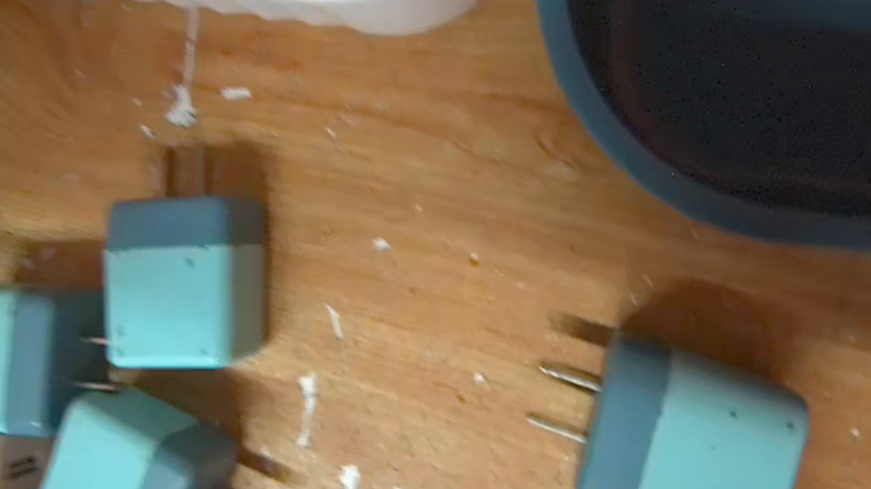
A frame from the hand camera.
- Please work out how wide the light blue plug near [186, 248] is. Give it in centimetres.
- 4.5 cm
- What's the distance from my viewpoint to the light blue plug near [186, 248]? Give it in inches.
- 7.6 in
